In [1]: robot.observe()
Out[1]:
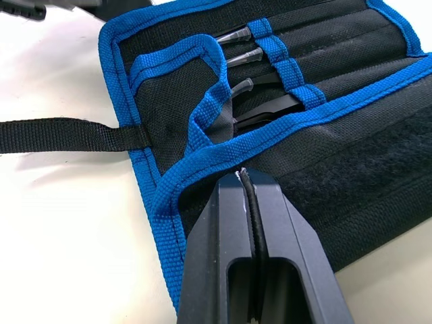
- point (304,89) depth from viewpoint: 129mm
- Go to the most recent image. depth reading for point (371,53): 143mm
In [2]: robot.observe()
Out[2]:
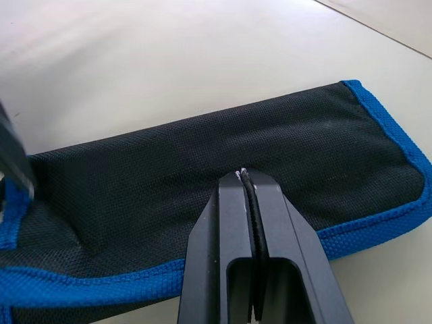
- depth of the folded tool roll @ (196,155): 112mm
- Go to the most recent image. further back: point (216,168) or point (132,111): Point (132,111)
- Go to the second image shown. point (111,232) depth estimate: 94mm
